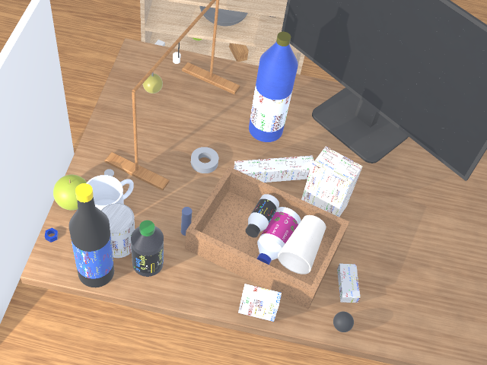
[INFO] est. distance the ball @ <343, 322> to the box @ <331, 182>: 0.3m
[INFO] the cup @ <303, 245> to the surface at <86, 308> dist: 0.9m
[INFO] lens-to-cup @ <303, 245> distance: 1.4m
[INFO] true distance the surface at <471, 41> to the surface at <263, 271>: 0.6m
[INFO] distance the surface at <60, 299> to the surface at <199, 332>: 0.4m
